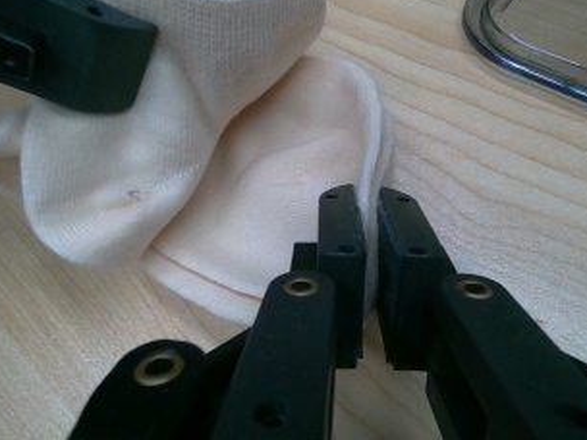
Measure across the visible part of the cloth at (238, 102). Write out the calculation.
Physical span ≈ 7.7 cm
Edges: (87, 263), (323, 13)
Span in the image = sqrt((323 - 87)^2 + (263 - 13)^2) = 344 px
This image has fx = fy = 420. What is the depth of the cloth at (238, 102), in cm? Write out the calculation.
Distance from the camera = focal length * physical span / span in the image = 420 * 7.7 / 344 = 9.4 cm
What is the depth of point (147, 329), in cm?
11.1
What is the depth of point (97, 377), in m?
0.11
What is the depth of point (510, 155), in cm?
12.4
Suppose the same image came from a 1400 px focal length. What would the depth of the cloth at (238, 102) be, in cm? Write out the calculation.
Distance from the camera = focal length * physical span / span in the image = 1400 * 7.7 / 344 = 31.3 cm
